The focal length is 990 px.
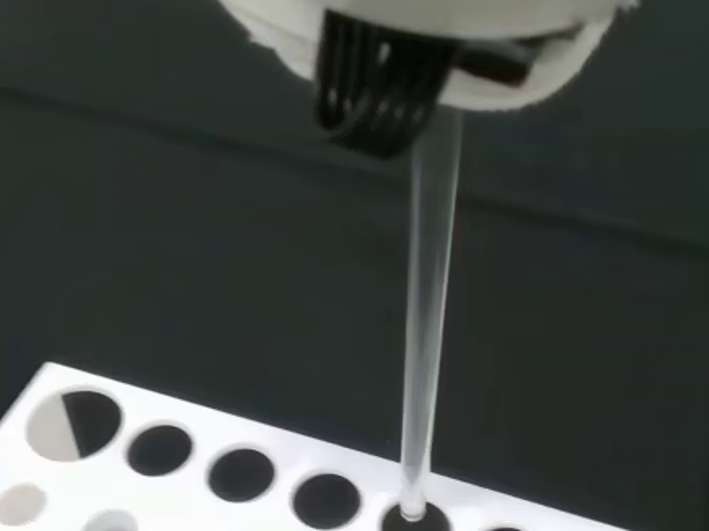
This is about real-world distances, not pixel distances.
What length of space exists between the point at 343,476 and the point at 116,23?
1.497 feet

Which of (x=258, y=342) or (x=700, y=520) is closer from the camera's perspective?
(x=700, y=520)

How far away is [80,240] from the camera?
523 millimetres

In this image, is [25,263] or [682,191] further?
[682,191]

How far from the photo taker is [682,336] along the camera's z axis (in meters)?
0.483

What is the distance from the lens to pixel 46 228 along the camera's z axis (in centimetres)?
52.8

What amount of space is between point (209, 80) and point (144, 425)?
13.71 inches

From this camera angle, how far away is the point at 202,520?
0.988 feet

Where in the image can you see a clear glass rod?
(427, 326)

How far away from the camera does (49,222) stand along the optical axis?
20.92 inches

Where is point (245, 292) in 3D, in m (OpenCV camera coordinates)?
(-0.055, 0.014, 0.498)

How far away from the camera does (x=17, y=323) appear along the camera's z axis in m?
0.479

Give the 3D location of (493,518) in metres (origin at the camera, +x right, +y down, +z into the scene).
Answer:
(0.042, 0.078, 0.304)

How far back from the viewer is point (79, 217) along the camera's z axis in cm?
53.5

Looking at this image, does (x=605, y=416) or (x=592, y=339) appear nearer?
(x=605, y=416)

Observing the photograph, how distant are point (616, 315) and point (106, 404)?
25.8cm

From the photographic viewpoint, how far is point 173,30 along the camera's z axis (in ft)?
2.206

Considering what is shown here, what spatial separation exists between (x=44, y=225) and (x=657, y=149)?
348 millimetres
